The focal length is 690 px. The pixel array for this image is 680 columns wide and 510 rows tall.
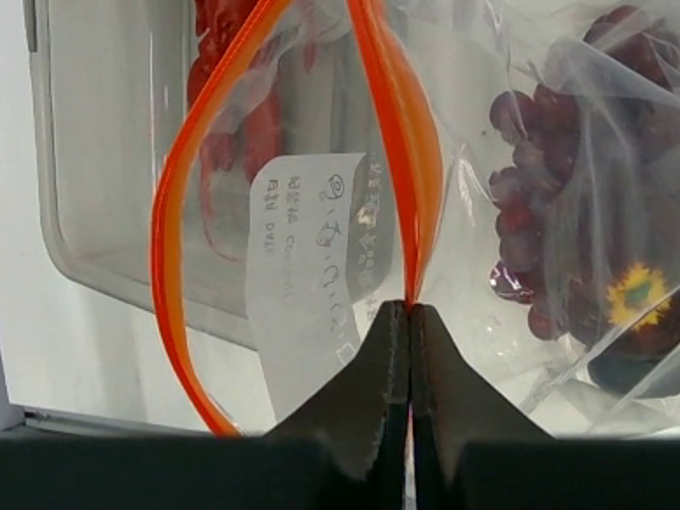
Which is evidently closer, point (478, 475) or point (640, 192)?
point (478, 475)

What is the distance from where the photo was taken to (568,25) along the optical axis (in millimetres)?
341

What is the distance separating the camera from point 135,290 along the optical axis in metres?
0.496

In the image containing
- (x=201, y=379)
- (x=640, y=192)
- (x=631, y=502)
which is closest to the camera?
(x=631, y=502)

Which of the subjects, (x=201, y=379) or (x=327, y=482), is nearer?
(x=327, y=482)

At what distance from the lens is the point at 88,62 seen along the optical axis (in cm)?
53.2

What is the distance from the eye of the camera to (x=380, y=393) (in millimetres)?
94

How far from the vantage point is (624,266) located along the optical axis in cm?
28.3

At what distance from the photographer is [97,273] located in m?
0.521

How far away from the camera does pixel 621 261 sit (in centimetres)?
28.4

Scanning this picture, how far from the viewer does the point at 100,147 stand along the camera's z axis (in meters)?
0.548

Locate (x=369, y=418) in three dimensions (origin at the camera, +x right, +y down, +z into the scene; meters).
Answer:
(0.004, 0.020, 0.086)

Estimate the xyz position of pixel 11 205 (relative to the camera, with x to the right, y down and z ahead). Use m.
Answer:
(-0.354, -0.055, 0.780)

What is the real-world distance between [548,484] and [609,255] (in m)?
0.276

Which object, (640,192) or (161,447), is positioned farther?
(640,192)

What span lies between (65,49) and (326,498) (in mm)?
547

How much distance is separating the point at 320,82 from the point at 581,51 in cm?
15.6

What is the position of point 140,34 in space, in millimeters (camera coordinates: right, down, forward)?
(-154, -173, 546)

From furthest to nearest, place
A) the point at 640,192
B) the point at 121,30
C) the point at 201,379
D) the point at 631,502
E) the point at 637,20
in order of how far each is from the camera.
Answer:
1. the point at 201,379
2. the point at 121,30
3. the point at 637,20
4. the point at 640,192
5. the point at 631,502

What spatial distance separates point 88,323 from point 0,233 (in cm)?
18.5

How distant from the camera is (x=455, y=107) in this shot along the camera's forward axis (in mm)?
376

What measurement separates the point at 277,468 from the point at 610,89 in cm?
30.3
